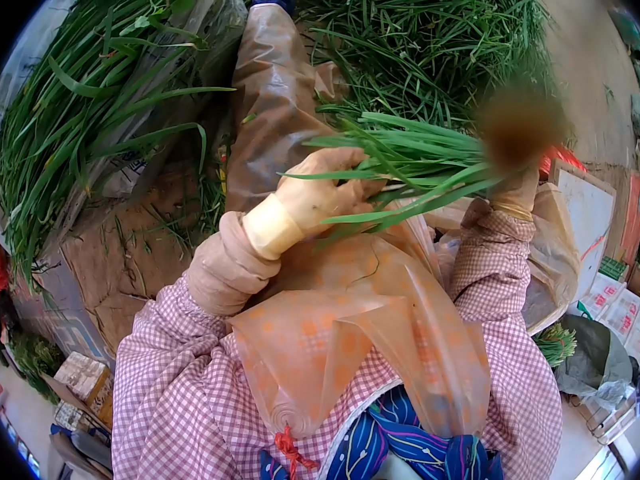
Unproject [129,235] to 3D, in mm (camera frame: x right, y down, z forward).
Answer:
(-564, -16, 563)

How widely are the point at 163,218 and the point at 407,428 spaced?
672 mm

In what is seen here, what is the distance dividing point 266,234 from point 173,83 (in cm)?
27.3

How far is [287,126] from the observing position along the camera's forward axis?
0.300 meters

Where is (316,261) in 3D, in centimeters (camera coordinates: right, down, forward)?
(-0.4, 2.2, 25.5)

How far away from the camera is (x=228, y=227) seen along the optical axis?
0.692ft

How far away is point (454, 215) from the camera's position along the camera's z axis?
1.389 feet

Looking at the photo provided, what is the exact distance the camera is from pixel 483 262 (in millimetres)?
275

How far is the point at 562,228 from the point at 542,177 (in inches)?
4.82

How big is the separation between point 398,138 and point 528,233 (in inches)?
8.47

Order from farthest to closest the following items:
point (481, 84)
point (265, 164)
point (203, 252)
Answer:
point (481, 84) > point (265, 164) > point (203, 252)

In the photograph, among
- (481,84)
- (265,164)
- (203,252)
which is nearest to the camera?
(203,252)

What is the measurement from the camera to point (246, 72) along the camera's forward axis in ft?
1.051

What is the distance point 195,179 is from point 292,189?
0.446 meters

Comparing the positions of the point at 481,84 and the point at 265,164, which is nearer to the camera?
the point at 265,164

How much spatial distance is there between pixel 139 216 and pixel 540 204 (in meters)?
0.958

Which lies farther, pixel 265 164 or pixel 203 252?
pixel 265 164

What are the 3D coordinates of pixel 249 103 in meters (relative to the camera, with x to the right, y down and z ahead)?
(-0.106, -0.201, 0.311)

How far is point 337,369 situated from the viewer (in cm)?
13.8

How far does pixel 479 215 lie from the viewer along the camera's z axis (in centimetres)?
29.4

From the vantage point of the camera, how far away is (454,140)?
20.9 centimetres

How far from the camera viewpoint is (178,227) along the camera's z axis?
22.48 inches
